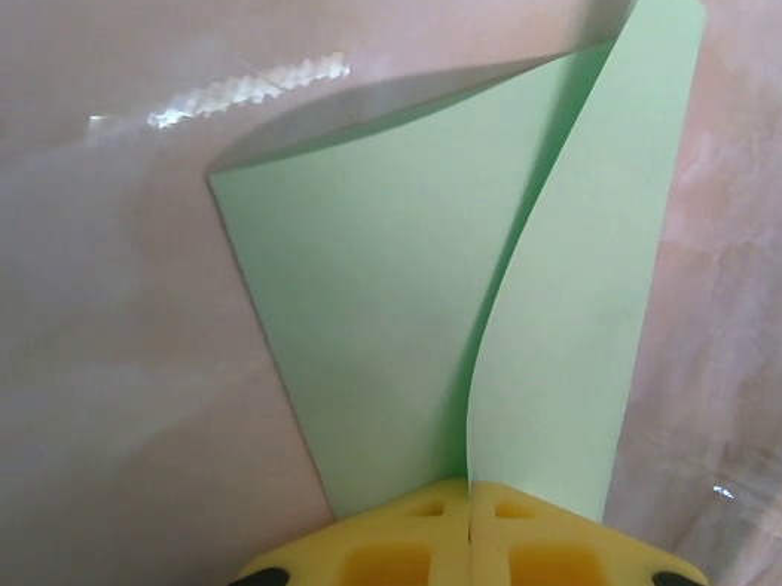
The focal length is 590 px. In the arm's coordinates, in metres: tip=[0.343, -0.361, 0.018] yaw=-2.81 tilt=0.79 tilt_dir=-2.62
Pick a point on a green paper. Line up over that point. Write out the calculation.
Green paper: pixel (400, 319)
Where the gripper would land: (463, 503)
Offset right in the image ≈ -0.011 m
Offset up in the image ≈ 0.035 m
Image right, in the arm's axes = (cos(yaw), sin(yaw)) = (cos(-2.81), sin(-2.81)) = (-0.946, -0.326)
Image up, in the arm's axes = (-sin(yaw), cos(yaw)) = (0.326, -0.946)
Move = offset right × image right + offset up × image up = -0.011 × (-0.946, -0.326) + 0.035 × (0.326, -0.946) = (0.022, -0.030) m
New position = tip + move = (0.343, -0.361) + (0.022, -0.030) = (0.365, -0.391) m
Length of the move = √(0.022² + (-0.030)²) = 0.037 m
Lined up already (within 0.02 m)? 0.037 ≥ 0.02, so no
